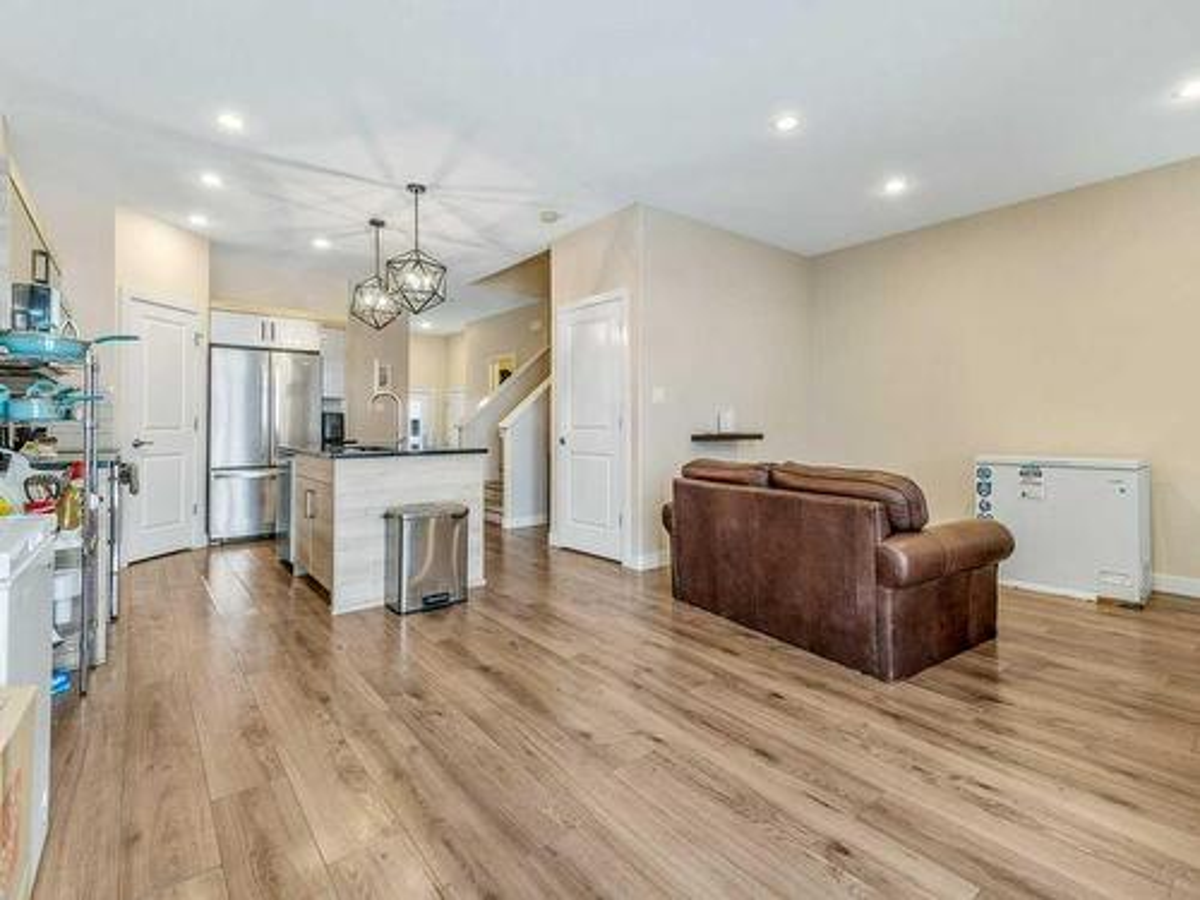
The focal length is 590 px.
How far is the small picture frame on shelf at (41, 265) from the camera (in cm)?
377.1
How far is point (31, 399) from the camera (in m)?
2.072
